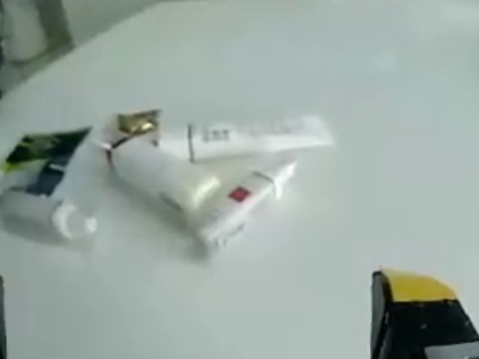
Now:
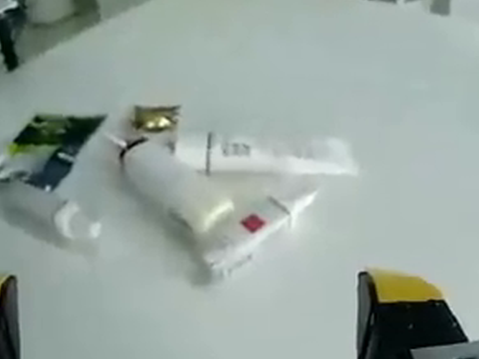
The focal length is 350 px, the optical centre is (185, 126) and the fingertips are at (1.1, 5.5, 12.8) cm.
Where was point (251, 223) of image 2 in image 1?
[238, 194]
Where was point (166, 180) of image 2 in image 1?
[154, 169]
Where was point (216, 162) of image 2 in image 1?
[198, 151]
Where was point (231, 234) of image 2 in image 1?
[220, 207]
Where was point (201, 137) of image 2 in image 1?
[182, 129]
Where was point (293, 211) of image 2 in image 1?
[277, 181]
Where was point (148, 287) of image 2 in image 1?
[144, 269]
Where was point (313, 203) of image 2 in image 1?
[294, 173]
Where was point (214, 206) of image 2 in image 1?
[202, 185]
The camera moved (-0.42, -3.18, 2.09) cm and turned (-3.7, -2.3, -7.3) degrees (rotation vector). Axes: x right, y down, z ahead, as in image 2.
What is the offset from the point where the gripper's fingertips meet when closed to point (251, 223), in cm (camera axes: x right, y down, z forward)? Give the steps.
In image 1: (238, 194)
Lens distortion: small
With the camera's turn undone = (238, 194) rotated by (3.7, 2.3, 7.3) degrees = (244, 178)
Shift in y = 178 − 223 = -45 px
Pixels from centre = 178 − 126 = 52 px
Depth = (focal length × move down − pixels from centre × move ahead) / shift = (350 × (-3.18) − 52 × 2.09) / (-45) = (-1113 − 108.68) / (-45) = -1221.68 / (-45) = 27.1 cm
Right of the camera ≈ 5.3 cm
Down from the camera ≈ 7.8 cm
From the fingertips = (right, down, depth) − fingertips = (5.3, 7.8, 27.1) − (1.1, 5.5, 12.8) = (4.2, 2.3, 14.3) cm
Between the fingers? no
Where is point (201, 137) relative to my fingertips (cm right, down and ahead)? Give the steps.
In image 1: (182, 129)
Lens distortion: small
With the camera's turn undone = (182, 129) rotated by (3.7, 2.3, 7.3) degrees = (197, 107)
Shift in y = 107 − 137 = -30 px
Pixels from centre = 107 − 126 = -19 px
Depth = (focal length × move down − pixels from centre × move ahead) / shift = (350 × (-3.18) − (-19) × 2.09) / (-30) = (-1113 − (-39.71)) / (-30) = -1073.29 / (-30) = 35.8 cm
Right of the camera = (x − centre x) × depth / focal length = (201 − 185) × 35.8 / 350 = 1.6 cm
Down from the camera = (y − centre y) × depth / focal length = (137 − 126) × 35.8 / 350 = 1.1 cm
From the fingertips = (right, down, depth) − fingertips = (1.6, 1.1, 35.8) − (1.1, 5.5, 12.8) = (0.5, -4.4, 23.0) cm
Between the fingers? no
